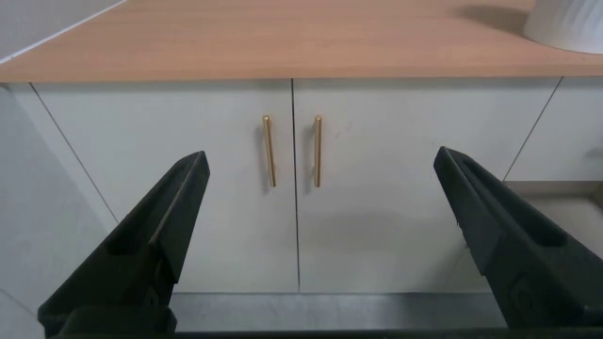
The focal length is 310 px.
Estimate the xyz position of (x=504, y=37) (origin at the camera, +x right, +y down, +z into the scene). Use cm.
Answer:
(35.9, -23.5, 53.1)

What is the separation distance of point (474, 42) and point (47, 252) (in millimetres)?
828

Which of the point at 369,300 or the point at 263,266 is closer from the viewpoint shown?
the point at 263,266

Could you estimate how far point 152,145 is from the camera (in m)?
0.536

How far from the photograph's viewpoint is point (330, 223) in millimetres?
687

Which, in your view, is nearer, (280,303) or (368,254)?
(368,254)

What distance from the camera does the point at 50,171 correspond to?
0.551 meters

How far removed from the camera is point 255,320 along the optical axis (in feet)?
3.215

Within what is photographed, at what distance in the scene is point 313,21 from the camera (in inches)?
24.43

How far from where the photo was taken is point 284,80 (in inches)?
17.76

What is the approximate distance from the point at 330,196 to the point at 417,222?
22.0cm

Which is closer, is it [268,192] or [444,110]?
[444,110]

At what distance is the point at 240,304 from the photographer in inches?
39.93

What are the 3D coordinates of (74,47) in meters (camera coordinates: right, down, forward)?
(-0.377, -0.210, 0.518)

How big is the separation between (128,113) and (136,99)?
1.32 inches

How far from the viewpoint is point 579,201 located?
2.542 feet

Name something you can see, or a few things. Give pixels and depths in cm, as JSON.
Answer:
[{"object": "cabinet doors", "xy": [378, 188], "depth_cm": 61.0}]

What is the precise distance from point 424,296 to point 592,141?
676 mm
